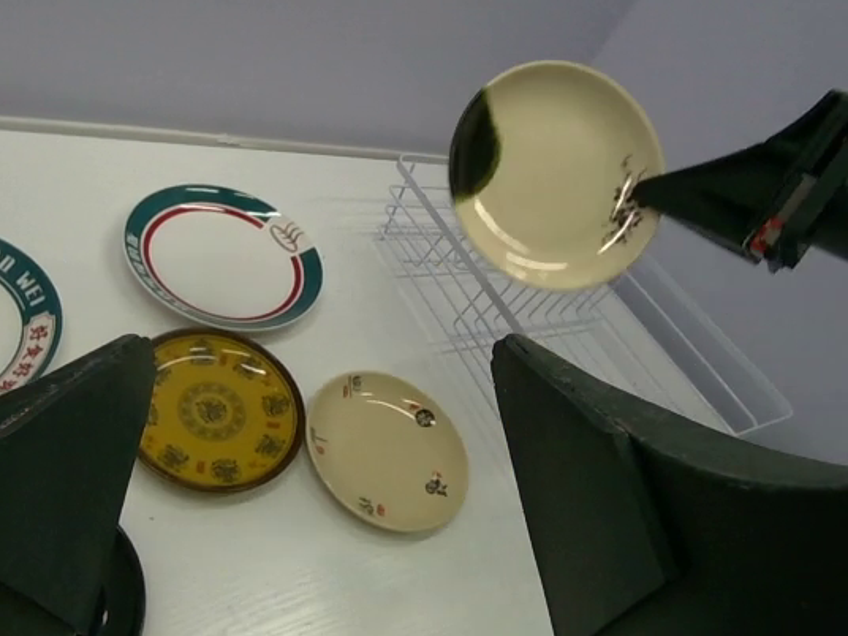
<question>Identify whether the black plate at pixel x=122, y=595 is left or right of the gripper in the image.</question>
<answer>left</answer>
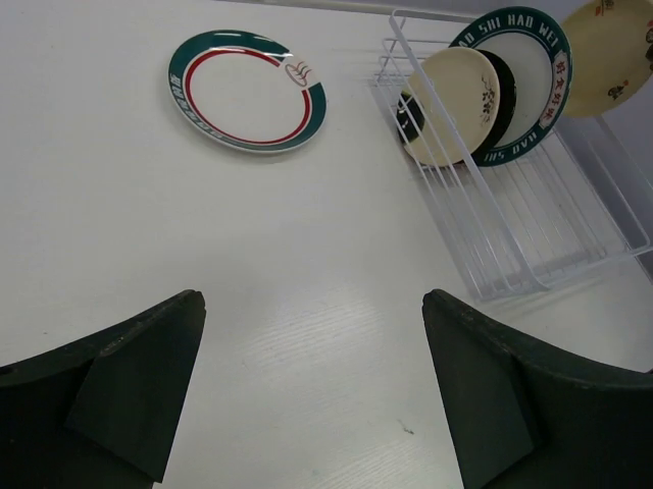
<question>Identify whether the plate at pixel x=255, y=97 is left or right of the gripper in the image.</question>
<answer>left</answer>
